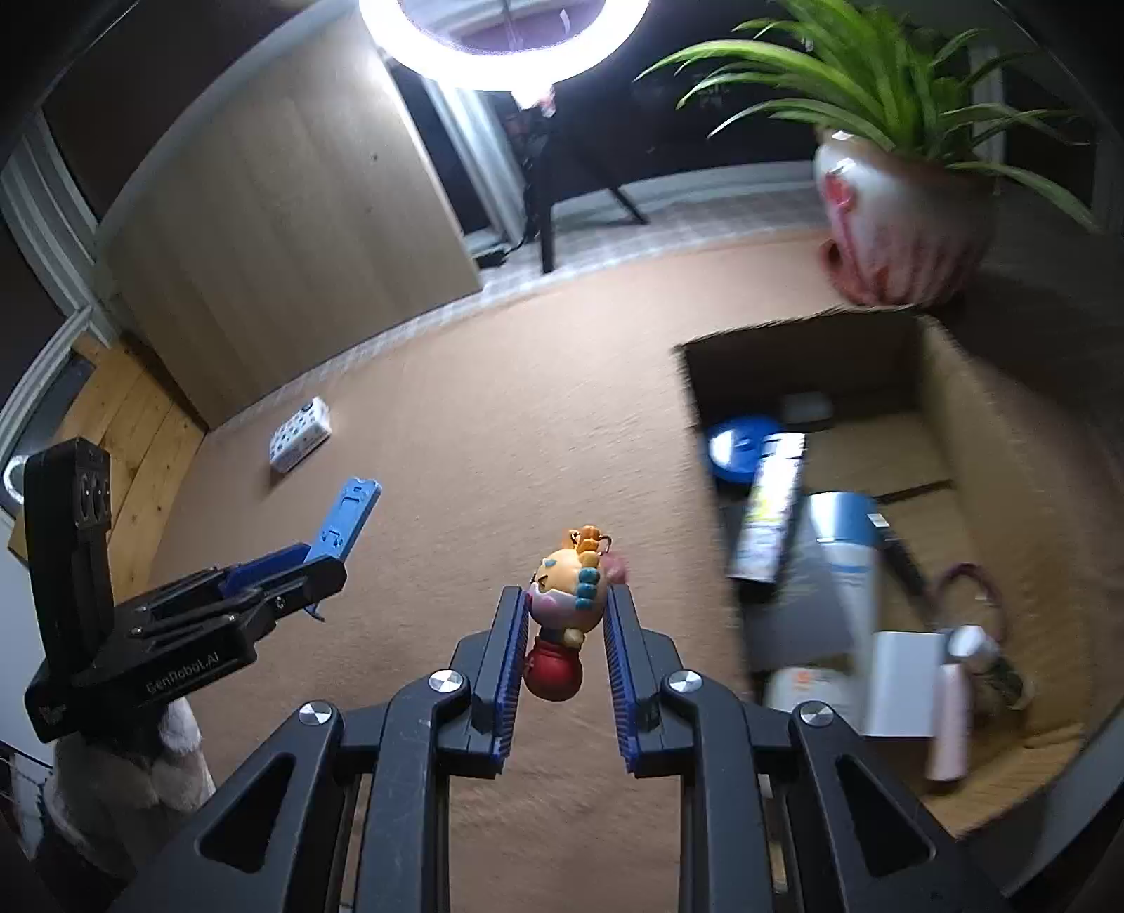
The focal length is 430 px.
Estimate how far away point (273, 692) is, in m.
0.26
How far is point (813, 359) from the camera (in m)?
0.22
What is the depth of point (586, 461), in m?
0.28
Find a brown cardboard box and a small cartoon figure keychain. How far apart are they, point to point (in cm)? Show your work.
Brown cardboard box: at (919, 432), depth ≈ 20.4 cm
Small cartoon figure keychain: at (571, 581), depth ≈ 11.2 cm
Gap across the image ≈ 23.0 cm
Depth gap = 20.4 - 11.2 = 9.2 cm
Straight-line distance = √(gap across the image² + depth gap²) = √(23.0² + 9.2²) = 24.8 cm
